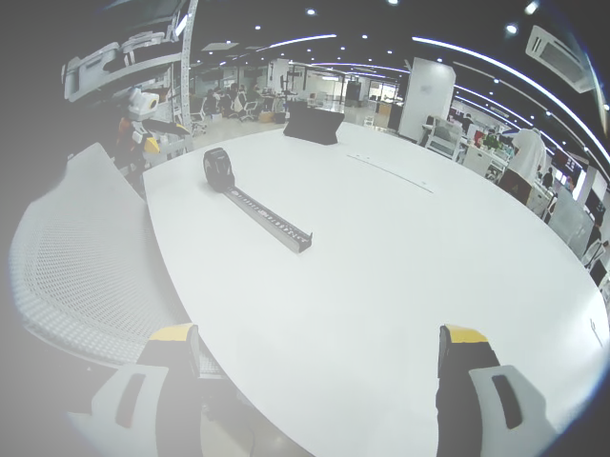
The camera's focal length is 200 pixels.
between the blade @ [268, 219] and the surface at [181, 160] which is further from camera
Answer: the surface at [181, 160]
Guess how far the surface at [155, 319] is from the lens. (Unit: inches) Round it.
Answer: about 7 inches
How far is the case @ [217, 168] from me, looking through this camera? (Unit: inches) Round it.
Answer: about 14 inches
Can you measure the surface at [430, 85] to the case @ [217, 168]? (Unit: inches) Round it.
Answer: about 225 inches
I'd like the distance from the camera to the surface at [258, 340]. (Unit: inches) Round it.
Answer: about 7 inches
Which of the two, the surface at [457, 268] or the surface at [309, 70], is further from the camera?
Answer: the surface at [309, 70]
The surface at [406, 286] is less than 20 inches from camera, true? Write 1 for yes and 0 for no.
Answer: 1
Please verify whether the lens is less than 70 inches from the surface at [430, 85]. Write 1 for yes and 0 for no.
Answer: 0
